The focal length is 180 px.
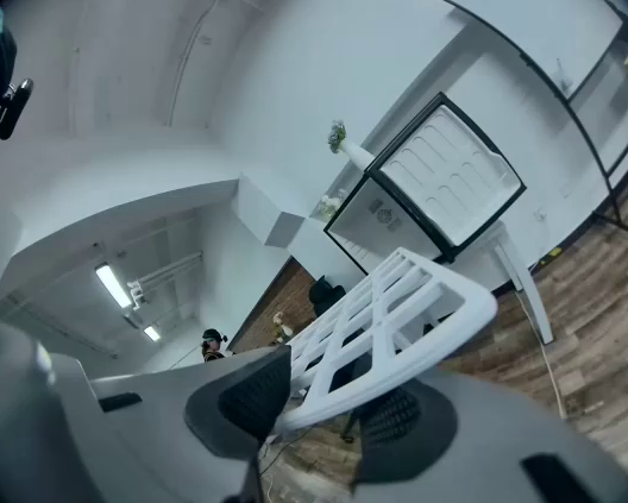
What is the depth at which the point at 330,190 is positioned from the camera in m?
1.214

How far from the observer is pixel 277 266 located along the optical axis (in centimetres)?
183.9

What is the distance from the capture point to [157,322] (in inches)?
134.86

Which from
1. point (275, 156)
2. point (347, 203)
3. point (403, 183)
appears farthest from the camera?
point (275, 156)

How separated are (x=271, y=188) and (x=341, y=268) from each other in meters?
0.815

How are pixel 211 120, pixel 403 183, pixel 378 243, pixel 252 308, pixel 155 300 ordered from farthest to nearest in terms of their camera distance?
1. pixel 155 300
2. pixel 252 308
3. pixel 211 120
4. pixel 378 243
5. pixel 403 183

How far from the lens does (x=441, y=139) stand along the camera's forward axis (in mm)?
460

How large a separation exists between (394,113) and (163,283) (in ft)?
11.832

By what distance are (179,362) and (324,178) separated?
5892mm

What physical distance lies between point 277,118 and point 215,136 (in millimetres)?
845

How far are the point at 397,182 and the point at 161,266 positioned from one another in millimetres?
3421

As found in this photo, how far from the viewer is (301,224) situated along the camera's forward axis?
54.63 inches

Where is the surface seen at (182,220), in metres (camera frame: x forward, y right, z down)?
(2.283, -1.906, -0.474)

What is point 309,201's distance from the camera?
130.0cm

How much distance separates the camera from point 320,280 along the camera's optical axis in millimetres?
1381

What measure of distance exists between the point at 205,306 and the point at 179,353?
78.90 inches

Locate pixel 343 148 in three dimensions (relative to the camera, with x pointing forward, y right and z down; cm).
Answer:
(79.6, 13.6, -49.7)

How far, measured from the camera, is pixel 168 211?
1.037m

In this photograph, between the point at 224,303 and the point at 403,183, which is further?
the point at 224,303

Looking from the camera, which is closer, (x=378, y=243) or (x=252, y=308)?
(x=378, y=243)

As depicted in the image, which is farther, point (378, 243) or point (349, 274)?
point (349, 274)

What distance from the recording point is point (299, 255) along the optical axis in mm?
1520

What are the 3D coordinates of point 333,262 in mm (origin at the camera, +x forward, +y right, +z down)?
(1356, 149, 81)
